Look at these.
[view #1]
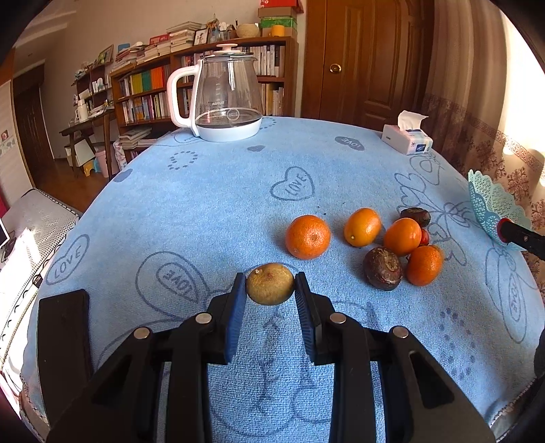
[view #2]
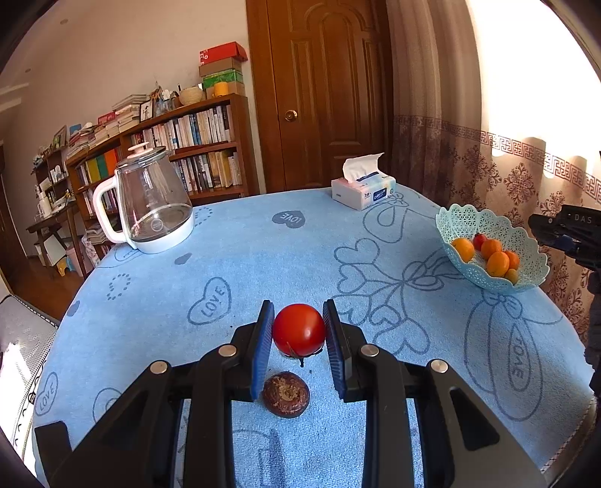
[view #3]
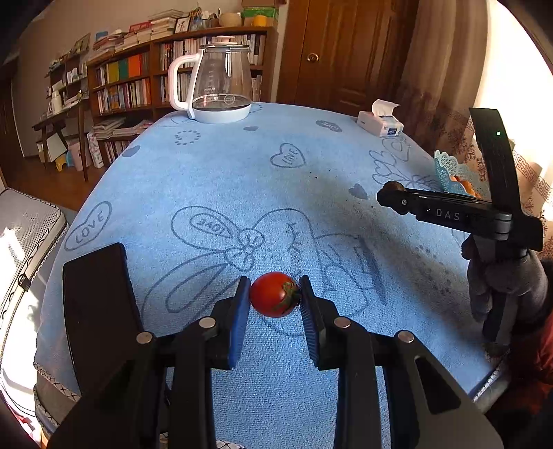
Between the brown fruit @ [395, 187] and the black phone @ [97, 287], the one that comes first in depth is the black phone.
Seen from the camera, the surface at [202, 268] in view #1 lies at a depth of 17.6 centimeters.
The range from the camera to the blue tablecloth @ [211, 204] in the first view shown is 23.9 centimeters.
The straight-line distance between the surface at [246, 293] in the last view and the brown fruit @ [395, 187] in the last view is 18.0 centimeters.
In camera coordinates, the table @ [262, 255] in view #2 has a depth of 35.4 centimeters.
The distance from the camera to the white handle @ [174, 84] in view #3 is 33.9 centimeters.
